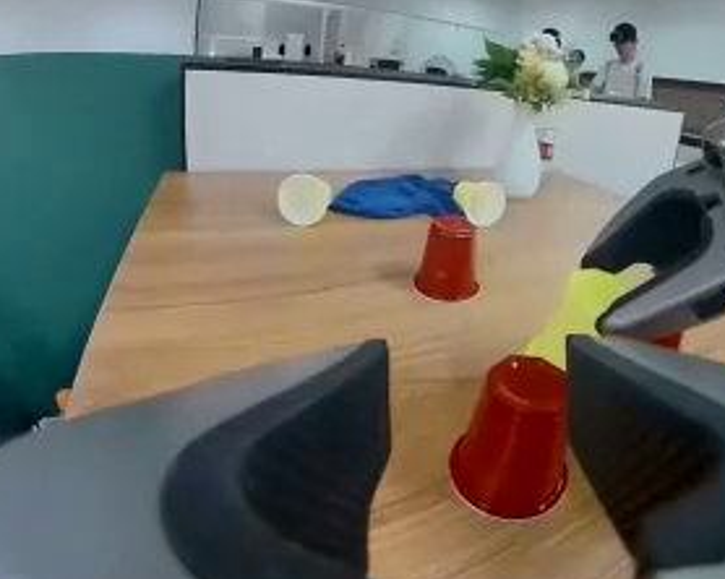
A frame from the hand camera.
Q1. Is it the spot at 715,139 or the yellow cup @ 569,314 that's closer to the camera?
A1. the spot at 715,139

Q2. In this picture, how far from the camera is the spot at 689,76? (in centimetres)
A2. 316.5 centimetres

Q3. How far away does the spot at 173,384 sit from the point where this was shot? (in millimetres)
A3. 307 millimetres

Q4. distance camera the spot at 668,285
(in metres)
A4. 0.176 metres

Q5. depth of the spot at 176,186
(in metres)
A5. 0.690 metres

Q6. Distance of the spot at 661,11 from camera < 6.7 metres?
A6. yes

